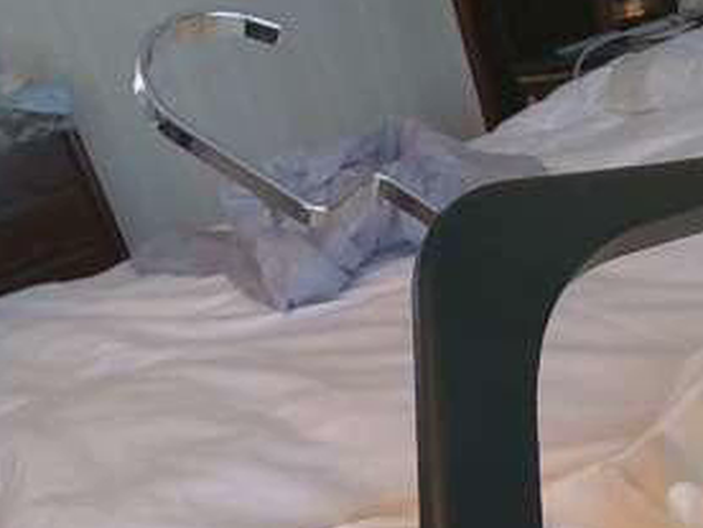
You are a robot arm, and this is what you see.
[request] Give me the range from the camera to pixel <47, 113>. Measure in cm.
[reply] Roughly 289.0 centimeters from the viewpoint.
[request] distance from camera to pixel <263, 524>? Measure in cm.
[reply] 56.9 centimeters.
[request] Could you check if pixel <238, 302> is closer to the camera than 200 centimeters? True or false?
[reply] true
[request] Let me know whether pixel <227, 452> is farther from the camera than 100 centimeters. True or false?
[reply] false
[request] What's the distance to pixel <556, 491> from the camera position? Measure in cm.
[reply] Its depth is about 48.3 centimeters.
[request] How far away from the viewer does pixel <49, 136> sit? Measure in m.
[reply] 2.910 meters, roughly.
